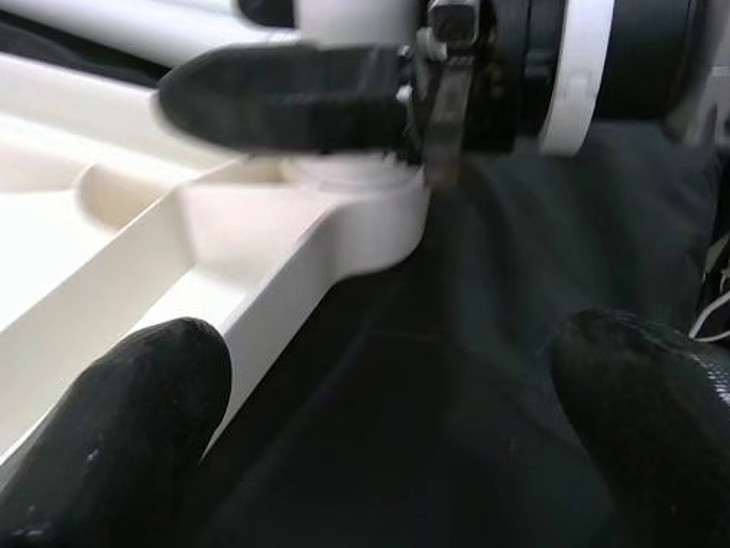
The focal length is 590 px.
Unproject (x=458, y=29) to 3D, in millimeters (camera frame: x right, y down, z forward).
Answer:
(20, -52, 128)

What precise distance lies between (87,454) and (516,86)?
0.118 m

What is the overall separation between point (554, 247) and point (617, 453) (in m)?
0.168

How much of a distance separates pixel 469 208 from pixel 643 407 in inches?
7.36

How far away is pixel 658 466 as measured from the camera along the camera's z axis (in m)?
0.070

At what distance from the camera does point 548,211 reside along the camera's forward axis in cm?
25.6

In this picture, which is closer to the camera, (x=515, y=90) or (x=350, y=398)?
(x=515, y=90)

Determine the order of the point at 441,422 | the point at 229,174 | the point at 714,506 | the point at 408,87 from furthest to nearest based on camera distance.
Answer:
the point at 229,174 > the point at 441,422 > the point at 408,87 > the point at 714,506

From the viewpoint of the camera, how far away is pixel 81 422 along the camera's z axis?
0.063 meters

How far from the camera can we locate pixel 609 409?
80 mm

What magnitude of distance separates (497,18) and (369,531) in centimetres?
12.3

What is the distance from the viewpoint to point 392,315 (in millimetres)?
200

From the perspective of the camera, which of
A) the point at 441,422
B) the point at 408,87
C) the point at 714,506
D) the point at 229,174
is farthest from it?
the point at 229,174

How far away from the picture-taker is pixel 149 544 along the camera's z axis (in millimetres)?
63

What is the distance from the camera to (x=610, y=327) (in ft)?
0.287

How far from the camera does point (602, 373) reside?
8.3 cm

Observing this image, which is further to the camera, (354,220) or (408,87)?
(354,220)

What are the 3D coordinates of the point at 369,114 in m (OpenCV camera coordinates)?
(0.001, -0.036, 0.134)

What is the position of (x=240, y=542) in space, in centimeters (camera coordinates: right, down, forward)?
(-3.0, 6.5, 13.6)

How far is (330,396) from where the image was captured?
172mm

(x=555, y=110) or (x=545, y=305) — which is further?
(x=545, y=305)

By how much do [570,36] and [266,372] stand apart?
119 millimetres

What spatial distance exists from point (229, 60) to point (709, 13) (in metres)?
0.106
